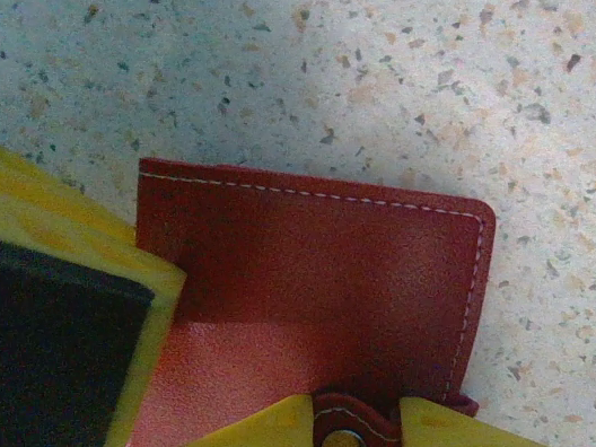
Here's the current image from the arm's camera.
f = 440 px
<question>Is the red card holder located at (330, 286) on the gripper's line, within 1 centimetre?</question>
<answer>No</answer>
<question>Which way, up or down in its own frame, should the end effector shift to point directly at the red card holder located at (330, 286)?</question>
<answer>Up.</answer>
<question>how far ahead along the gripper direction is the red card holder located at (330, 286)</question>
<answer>Approximately 0.8 centimetres.</answer>
